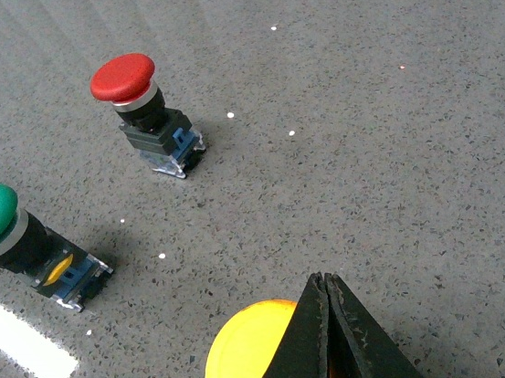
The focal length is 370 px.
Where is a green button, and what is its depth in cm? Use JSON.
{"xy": [2, 194], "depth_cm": 15.6}
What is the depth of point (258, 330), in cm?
9.7
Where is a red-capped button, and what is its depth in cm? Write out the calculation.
Position in the image: (121, 79)
Edge pixels: (90, 90), (154, 68)
Size in pixels = sqrt((154 - 90)^2 + (90 - 68)^2) = 68 px
Actual size: about 3.6 cm
Depth = focal length * actual size / size in pixels = 370 * 3.6 / 68 = 19.6 cm
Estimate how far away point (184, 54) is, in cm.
32.5
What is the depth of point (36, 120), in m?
0.322
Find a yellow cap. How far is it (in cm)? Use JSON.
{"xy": [246, 345], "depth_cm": 9.6}
